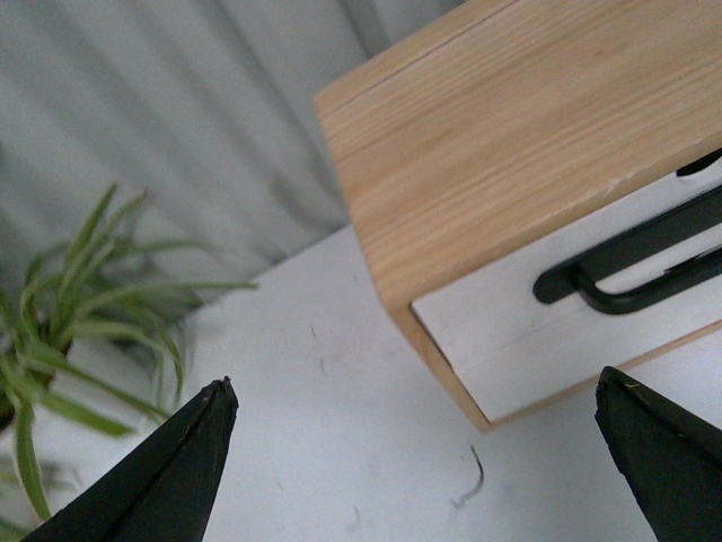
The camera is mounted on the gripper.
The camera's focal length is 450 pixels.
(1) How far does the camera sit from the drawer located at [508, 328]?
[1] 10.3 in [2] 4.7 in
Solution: 1
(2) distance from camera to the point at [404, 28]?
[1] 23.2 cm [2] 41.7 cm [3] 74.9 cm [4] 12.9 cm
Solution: 2
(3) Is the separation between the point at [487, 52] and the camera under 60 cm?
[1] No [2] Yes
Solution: 2
